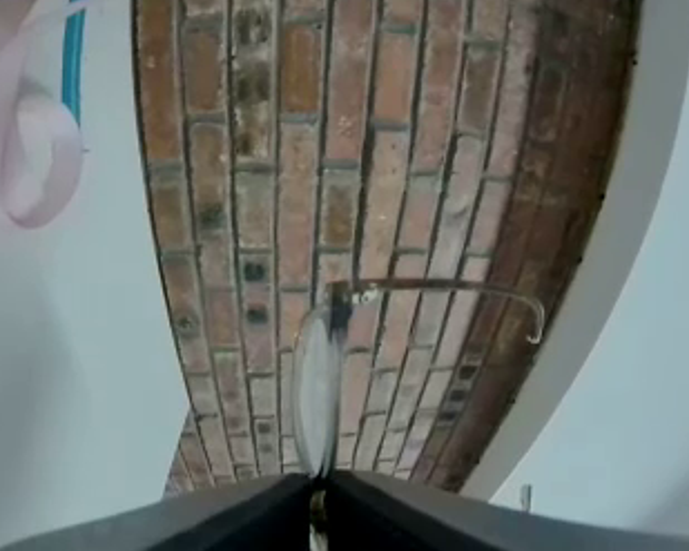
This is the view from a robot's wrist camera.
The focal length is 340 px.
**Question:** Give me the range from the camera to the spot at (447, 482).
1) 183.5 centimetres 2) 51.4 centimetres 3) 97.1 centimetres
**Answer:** 3) 97.1 centimetres

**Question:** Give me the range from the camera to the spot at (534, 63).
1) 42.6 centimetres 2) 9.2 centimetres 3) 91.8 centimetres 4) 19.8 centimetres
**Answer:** 1) 42.6 centimetres

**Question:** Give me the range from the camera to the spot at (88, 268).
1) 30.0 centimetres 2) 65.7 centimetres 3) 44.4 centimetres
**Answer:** 1) 30.0 centimetres

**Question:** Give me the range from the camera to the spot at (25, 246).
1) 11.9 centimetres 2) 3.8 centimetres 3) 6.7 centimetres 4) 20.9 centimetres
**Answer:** 4) 20.9 centimetres

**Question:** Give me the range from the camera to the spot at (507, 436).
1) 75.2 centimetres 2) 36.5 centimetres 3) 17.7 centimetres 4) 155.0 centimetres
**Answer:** 1) 75.2 centimetres

